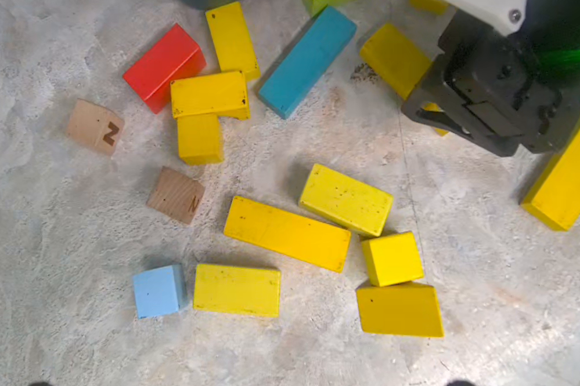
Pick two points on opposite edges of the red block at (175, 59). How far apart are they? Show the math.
Actual span ≈ 5.8 cm
Endpoints: (139, 95), (195, 41)
Apparent span = √((195 - 139)² + (95 - 41)²) = 78 px
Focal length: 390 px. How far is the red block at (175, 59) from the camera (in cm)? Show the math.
Depth = focal length × actual span / apparent span = 390 × 5.8 / 78 = 29.0 cm
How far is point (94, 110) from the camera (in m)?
0.296
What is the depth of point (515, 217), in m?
0.285
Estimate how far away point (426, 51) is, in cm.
31.2
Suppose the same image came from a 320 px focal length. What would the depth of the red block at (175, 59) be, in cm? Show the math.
Depth = focal length × actual span / apparent span = 320 × 5.8 / 78 = 23.8 cm
